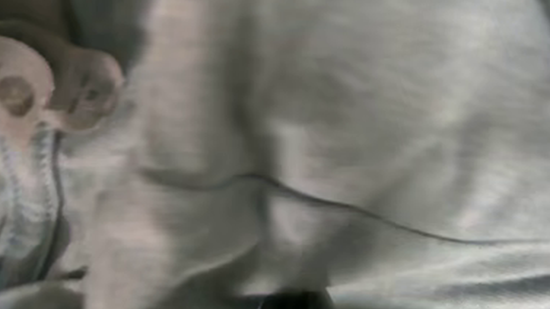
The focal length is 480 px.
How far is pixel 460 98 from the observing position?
0.301 ft

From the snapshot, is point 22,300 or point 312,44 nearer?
point 312,44

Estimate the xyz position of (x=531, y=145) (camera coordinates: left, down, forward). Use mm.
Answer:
(-52, -2, 93)

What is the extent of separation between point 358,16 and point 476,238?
5.5cm

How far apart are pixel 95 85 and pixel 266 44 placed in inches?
1.31

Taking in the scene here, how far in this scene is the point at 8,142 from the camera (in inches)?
3.93

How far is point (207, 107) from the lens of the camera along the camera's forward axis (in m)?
0.095

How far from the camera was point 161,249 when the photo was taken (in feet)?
0.349

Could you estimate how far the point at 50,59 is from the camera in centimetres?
8.6

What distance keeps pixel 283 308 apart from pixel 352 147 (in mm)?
36

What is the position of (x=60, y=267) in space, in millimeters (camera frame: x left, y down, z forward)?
(50, 26, 115)

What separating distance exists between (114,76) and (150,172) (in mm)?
21

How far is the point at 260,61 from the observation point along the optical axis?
0.092 meters

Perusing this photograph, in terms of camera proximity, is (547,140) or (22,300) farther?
(22,300)

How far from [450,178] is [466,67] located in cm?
2.3

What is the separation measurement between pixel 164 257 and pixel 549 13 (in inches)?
3.63

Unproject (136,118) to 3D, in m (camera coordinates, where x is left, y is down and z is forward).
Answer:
(0.028, -0.007, 0.097)

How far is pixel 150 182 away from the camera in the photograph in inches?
4.02

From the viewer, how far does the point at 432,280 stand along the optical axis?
108 millimetres

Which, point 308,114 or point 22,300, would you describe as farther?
point 22,300

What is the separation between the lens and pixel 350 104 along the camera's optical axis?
0.095 m
